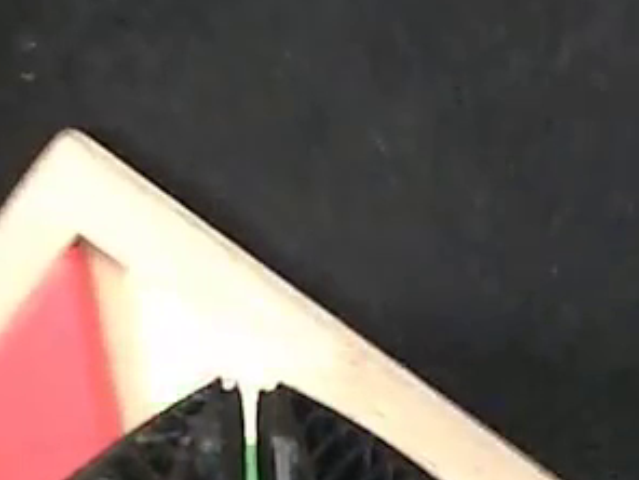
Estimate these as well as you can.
The z-distance from the camera to the spot at (x=7, y=444) is 15cm.
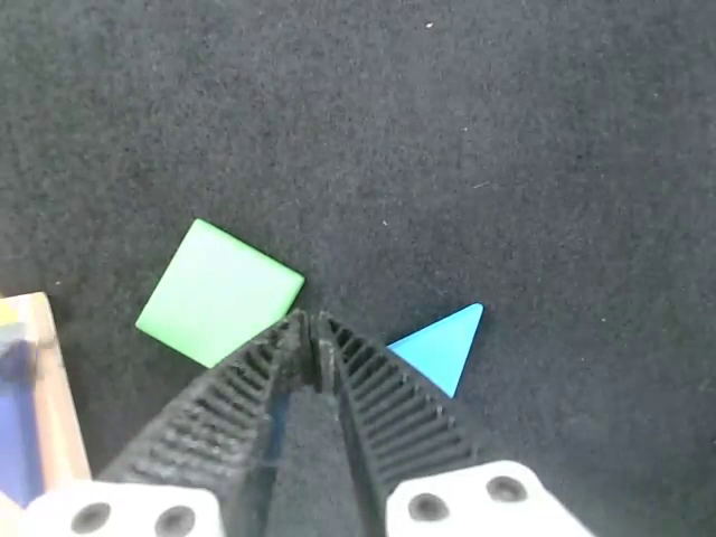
The z-distance from the camera to the spot at (x=142, y=365) is 15cm.
